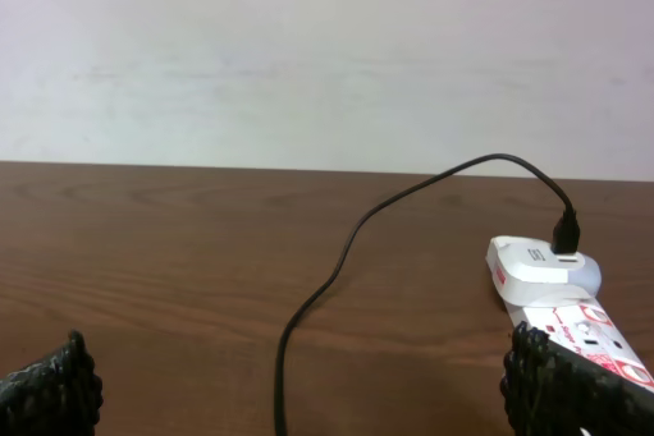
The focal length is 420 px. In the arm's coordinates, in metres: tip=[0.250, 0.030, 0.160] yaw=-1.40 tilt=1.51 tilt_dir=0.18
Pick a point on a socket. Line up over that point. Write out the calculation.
Socket: pixel (559, 301)
Spot straight below the gripper: below the picture
Gap right in the picture ≈ 0.190 m
Gap up in the picture ≈ 0.180 m
Picture right, in the arm's axes = (cos(yaw), sin(yaw)) = (cos(-1.40), sin(-1.40)) = (0.170, -0.985)
Picture up, in the arm's axes = (-sin(yaw), cos(yaw)) = (0.985, 0.170)
Move = gap right × picture right + gap up × picture up = 0.190 × (0.170, -0.985) + 0.180 × (0.985, 0.170) = (0.210, -0.157) m
Target = tip + move = (0.250, 0.030) + (0.210, -0.157) = (0.460, -0.127) m
Length of the move = √(0.210² + (-0.157)²) = 0.262 m
Lined up to begin with (within 0.02 m)? 0.262 ≥ 0.02, so no
